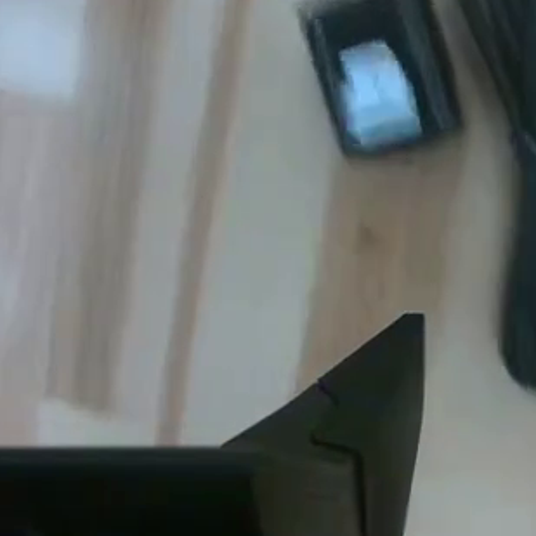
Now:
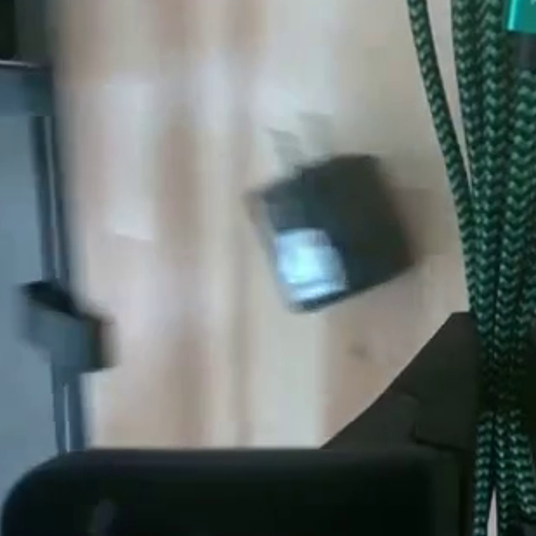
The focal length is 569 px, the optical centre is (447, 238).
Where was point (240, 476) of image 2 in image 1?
on the gripper
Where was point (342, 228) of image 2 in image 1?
[416, 54]
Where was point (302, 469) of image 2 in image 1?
on the gripper
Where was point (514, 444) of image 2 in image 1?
moved
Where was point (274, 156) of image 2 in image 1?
[272, 2]
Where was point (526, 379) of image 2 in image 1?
on the gripper
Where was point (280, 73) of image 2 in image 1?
out of view
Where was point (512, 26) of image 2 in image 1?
out of view
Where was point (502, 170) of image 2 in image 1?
moved
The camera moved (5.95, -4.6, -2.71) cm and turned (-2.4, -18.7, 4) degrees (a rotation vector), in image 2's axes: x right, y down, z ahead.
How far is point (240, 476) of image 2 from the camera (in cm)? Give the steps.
In image 1: it moves with the camera, so can't triangulate
Depth ≈ 3.6 cm
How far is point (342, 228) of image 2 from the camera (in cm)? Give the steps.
In image 1: (416, 54)
Lens distortion: small
Without the rotation = (416, 54) rotated by (2.4, 18.7, -4) degrees = (592, 17)
Shift in x = 592 - 342 = 250 px
Pixels from centre = 592 - 447 = 145 px
Depth = (focal length * move right - pixels from centre * move ahead) / shift = (569 * 5.95 - 145 * (-2.71)) / 250 = (3385.55 - (-392.95)) / 250 = 3778.5 / 250 = 15.1 cm
